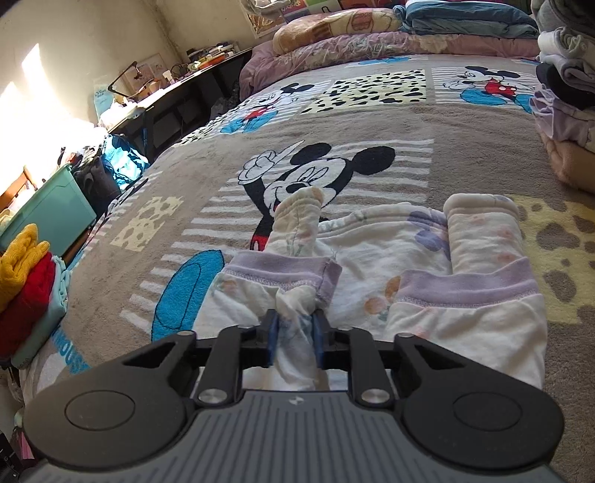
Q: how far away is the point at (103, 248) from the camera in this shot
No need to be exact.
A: 0.45 metres
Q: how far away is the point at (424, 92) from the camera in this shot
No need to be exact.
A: 0.42 metres
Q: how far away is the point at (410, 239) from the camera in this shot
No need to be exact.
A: 0.18 metres
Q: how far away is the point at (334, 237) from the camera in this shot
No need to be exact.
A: 0.22 metres
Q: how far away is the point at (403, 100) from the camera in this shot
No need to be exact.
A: 0.43 metres
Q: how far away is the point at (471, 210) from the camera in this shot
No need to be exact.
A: 0.17 metres
